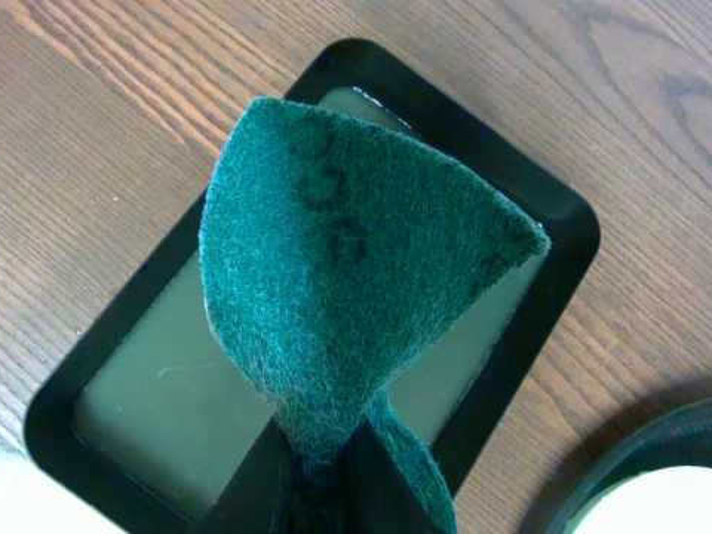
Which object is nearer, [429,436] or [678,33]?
[429,436]

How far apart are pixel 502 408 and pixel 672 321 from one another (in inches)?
5.75

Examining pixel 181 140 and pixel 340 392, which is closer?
pixel 340 392

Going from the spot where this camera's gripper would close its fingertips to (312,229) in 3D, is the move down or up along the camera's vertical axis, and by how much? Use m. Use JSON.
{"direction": "up", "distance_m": 0.040}

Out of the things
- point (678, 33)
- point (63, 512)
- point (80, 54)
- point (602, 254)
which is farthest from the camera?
point (678, 33)

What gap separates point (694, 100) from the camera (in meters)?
0.36

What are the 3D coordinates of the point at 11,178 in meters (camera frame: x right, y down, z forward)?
(-0.191, -0.049, 0.251)

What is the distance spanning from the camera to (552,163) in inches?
12.80

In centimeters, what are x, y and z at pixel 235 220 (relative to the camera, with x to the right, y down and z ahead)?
(-2.1, -0.8, 8.3)

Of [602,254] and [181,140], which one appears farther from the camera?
[602,254]

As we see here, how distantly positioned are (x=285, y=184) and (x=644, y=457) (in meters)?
0.31

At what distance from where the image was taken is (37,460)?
0.23 meters

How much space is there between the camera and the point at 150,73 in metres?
0.28

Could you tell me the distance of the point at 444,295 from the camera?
8.2 centimetres

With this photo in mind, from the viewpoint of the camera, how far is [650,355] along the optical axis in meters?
0.32

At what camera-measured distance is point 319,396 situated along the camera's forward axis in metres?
0.07

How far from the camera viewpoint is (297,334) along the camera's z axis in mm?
77

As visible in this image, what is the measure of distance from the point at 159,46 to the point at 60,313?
167mm

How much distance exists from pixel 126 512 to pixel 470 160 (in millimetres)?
272

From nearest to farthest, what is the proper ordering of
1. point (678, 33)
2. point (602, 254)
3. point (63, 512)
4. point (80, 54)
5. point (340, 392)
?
point (340, 392) → point (63, 512) → point (80, 54) → point (602, 254) → point (678, 33)

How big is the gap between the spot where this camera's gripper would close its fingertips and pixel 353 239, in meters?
0.04

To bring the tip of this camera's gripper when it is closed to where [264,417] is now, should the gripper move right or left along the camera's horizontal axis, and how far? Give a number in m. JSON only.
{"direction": "left", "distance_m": 0.041}

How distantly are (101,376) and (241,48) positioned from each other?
8.22 inches

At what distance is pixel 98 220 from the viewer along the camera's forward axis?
0.26m

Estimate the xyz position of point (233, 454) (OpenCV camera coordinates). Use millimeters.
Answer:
(-65, 100, 251)

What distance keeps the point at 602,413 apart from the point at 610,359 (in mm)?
33

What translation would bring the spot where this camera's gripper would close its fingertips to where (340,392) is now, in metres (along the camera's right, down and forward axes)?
(0.006, -0.014, -0.019)
